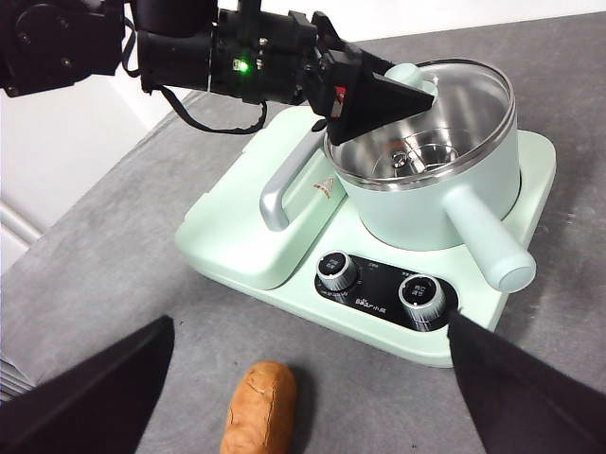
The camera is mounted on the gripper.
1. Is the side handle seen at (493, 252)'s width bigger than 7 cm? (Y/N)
N
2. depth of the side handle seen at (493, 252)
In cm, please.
Roughly 27.6 cm.
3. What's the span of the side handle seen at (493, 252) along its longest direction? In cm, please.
It's about 8.6 cm long.
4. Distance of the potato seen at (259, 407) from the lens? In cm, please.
35.3 cm or so.
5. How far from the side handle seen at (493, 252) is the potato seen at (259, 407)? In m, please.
~0.221 m
